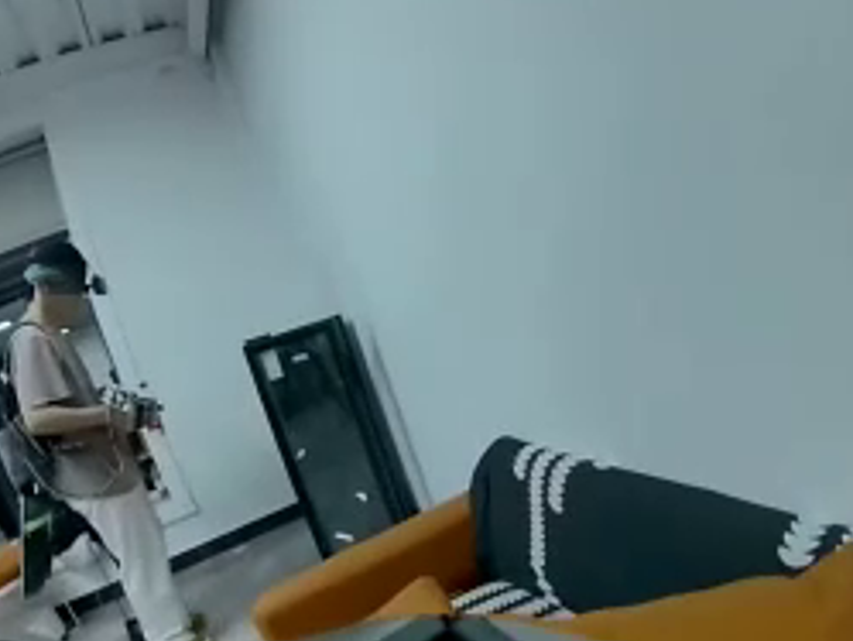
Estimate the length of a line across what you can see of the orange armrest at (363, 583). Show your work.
Real span ≈ 51.6 cm
Edge pixels: (258, 629), (472, 537)
Span in the image = √((472 - 258)² + (629 - 537)²) = 233 px
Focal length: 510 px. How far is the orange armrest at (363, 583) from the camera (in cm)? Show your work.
Depth = focal length · real span / span in the image = 510 · 51.6 / 233 = 112.9 cm
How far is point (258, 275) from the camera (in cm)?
255.8
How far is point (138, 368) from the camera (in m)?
2.413
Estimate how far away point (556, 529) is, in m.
0.950
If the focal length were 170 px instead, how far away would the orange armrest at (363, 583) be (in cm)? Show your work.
Depth = focal length · real span / span in the image = 170 · 51.6 / 233 = 37.6 cm
